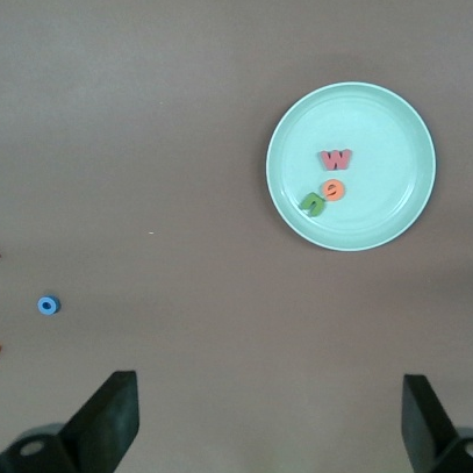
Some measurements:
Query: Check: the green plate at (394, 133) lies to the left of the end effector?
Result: no
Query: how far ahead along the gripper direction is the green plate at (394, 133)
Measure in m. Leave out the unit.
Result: 0.388
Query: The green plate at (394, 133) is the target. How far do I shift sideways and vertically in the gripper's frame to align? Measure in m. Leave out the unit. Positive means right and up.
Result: 0.122, 0.120
